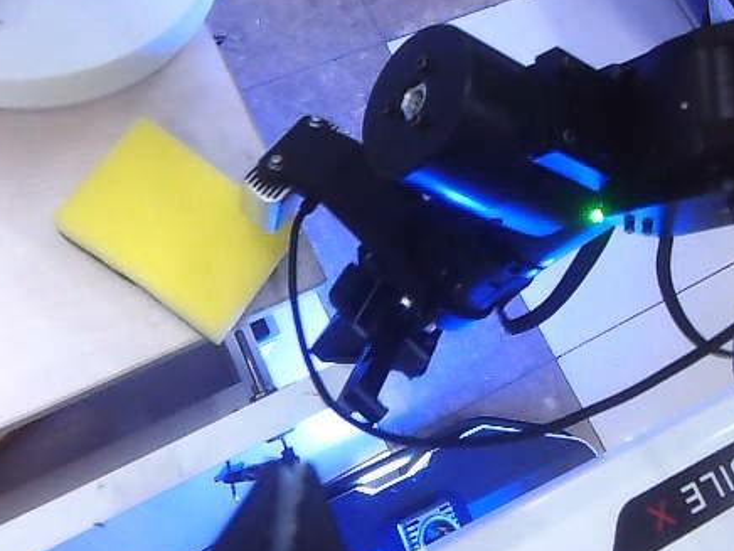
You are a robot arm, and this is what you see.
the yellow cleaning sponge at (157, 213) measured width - 6.7 cm.
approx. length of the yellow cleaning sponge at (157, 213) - 10.0 cm.
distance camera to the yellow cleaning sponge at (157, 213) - 37.3 cm.
